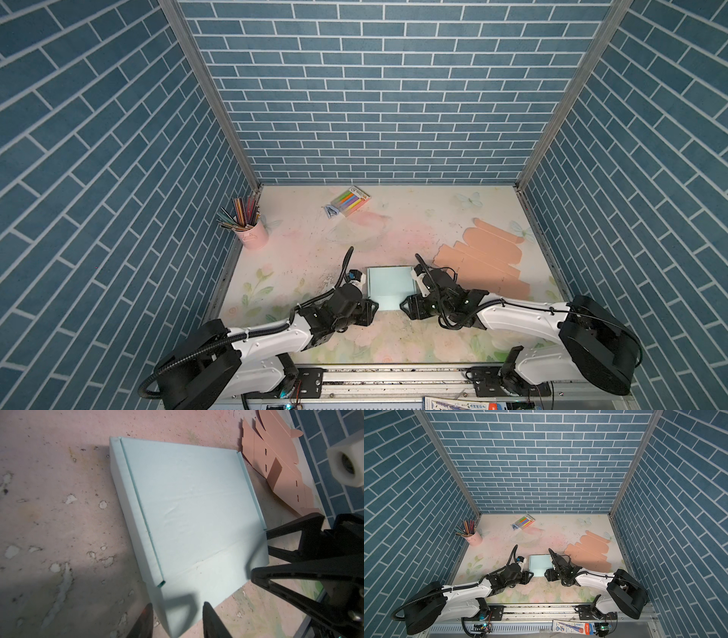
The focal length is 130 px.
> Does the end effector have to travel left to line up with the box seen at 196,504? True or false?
false
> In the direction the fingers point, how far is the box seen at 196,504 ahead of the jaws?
5.4 centimeters
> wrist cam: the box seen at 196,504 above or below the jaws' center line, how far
up: 5.8 centimeters
